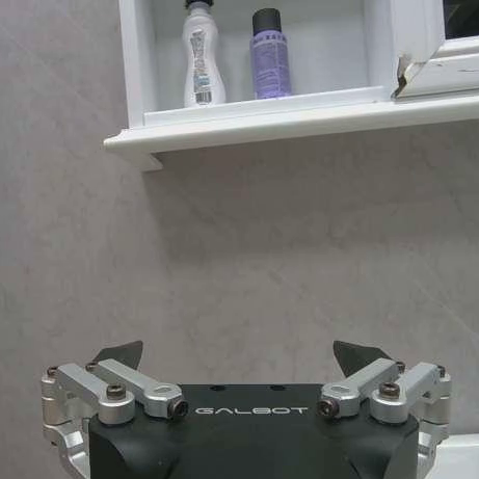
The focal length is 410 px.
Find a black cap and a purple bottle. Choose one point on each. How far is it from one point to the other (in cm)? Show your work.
Black cap: at (268, 18), depth ≈ 47.3 cm
Purple bottle: at (268, 44), depth ≈ 46.9 cm
Gap in the image plane ≈ 3.2 cm
Depth gap = 47.3 - 46.9 = 0.4 cm
Distance = √(gap in the image plane² + depth gap²) = √(3.2² + 0.4²) = 3.2 cm
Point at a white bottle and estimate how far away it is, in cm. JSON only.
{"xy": [206, 90], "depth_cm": 47.2}
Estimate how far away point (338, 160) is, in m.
0.519
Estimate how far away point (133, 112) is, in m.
0.443
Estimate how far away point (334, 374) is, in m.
0.529
